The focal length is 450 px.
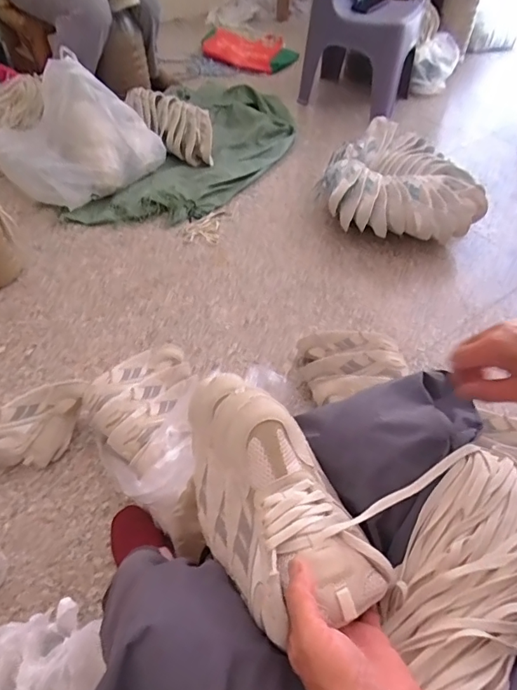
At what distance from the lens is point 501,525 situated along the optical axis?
35.7 centimetres

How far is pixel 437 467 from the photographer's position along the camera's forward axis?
0.391m

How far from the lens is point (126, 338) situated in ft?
3.582

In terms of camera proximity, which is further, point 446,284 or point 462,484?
point 446,284

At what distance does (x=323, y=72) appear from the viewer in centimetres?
222.9

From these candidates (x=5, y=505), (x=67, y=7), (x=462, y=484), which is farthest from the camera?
(x=67, y=7)

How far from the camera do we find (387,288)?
1.233 meters

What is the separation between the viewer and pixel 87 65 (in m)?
1.572

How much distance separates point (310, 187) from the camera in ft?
5.107

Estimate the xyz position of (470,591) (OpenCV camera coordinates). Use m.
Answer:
(0.160, 0.186, 0.324)

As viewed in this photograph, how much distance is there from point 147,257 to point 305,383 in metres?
0.601

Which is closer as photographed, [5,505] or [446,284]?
[5,505]

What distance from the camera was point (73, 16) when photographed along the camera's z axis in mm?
1502

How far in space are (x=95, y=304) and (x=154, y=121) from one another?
31.71 inches

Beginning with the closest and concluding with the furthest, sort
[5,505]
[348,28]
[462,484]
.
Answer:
[462,484] < [5,505] < [348,28]

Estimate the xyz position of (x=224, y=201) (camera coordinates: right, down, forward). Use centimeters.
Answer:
(-10.6, -45.2, 146.7)

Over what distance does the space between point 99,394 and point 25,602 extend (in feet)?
1.189

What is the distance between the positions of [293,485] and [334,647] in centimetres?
13.0

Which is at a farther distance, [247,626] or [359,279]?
[359,279]

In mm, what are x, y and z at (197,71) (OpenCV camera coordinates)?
(-275, -1245, 2165)

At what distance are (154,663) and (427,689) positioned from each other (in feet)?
0.624

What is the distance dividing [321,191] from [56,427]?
3.370 ft

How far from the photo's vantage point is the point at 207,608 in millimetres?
341
